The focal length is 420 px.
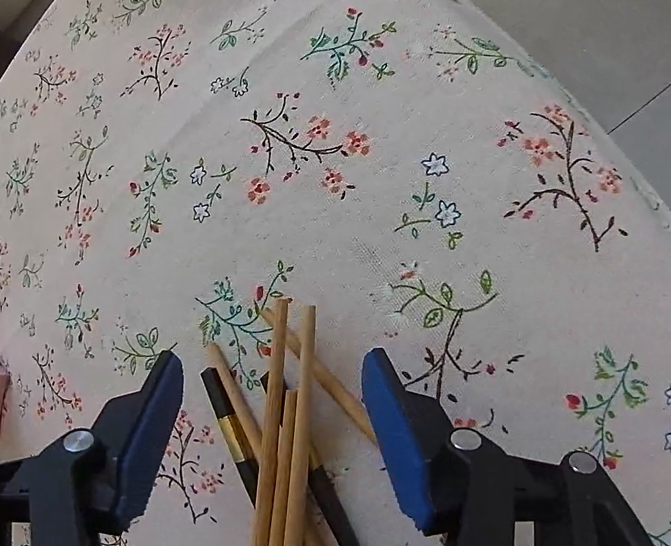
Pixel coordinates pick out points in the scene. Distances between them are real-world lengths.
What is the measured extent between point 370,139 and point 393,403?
10.1 centimetres

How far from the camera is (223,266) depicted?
0.171 metres

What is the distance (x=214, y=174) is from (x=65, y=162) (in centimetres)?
12.5

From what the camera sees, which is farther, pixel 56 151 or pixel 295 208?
pixel 56 151

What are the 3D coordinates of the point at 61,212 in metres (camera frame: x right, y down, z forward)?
(-0.168, -0.037, 0.214)

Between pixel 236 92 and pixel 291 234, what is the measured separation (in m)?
0.077

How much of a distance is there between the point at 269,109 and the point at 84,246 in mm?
131

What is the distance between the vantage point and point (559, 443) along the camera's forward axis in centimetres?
12.2

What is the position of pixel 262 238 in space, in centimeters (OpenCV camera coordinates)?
(-2.9, -1.4, 16.6)

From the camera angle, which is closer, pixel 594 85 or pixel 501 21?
pixel 594 85

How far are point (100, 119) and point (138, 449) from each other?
0.213m

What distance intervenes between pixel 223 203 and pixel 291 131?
4.3 centimetres

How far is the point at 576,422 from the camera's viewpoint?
0.396ft

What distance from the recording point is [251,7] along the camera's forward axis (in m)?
0.184

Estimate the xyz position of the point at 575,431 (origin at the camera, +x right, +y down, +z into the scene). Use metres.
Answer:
(0.086, 0.055, 0.120)

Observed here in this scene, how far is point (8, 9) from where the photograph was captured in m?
0.608

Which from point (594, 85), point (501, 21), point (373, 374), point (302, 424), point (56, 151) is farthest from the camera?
point (501, 21)

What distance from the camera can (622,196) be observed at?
12.2cm

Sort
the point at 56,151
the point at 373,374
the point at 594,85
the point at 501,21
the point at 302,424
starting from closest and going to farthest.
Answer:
the point at 373,374 → the point at 302,424 → the point at 56,151 → the point at 594,85 → the point at 501,21

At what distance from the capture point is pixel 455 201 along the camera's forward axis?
0.142m

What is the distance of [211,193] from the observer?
0.176m

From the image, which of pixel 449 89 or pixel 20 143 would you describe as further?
pixel 20 143

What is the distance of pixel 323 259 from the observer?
0.157m
